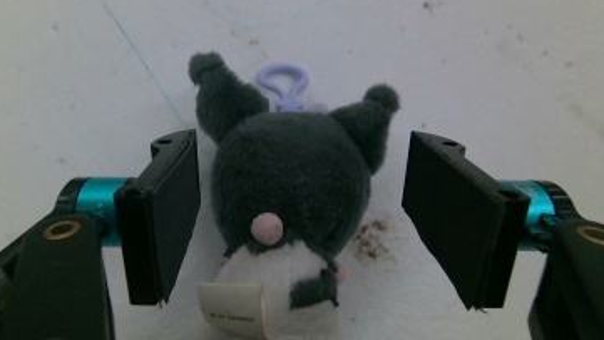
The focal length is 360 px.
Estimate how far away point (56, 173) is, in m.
0.179
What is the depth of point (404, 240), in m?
0.169
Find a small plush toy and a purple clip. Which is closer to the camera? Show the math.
Small plush toy: pixel (298, 159), depth ≈ 12.8 cm
Purple clip: pixel (271, 69), depth ≈ 20.8 cm
Depths: 12.8 < 20.8
Answer: small plush toy
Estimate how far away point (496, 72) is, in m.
0.210
